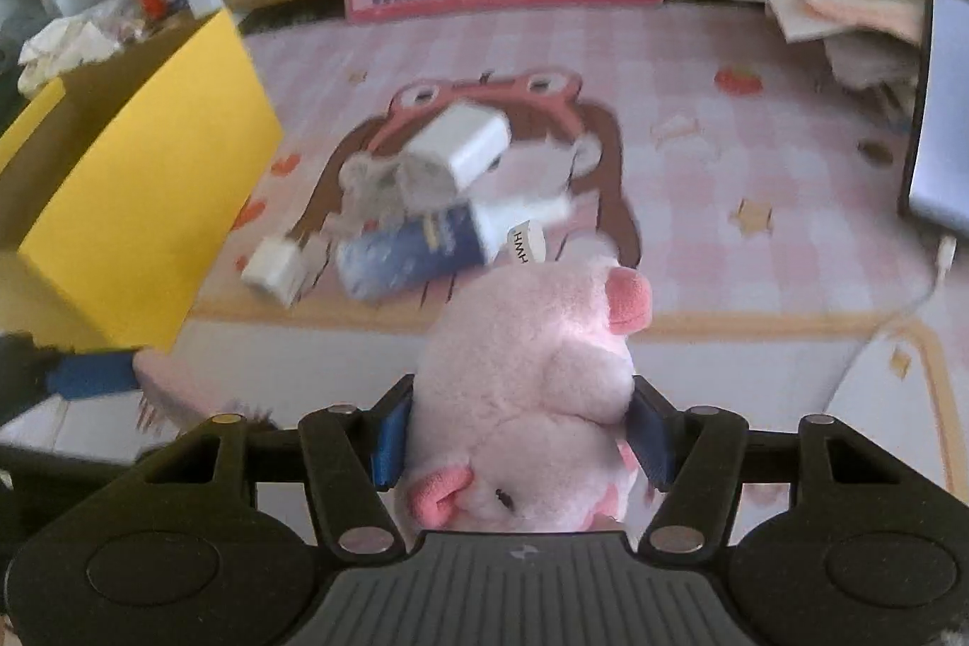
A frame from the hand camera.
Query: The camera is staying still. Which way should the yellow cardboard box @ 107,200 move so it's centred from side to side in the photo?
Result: right
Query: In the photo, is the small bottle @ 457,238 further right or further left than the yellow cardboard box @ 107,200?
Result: right
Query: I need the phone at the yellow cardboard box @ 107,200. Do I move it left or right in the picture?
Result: left
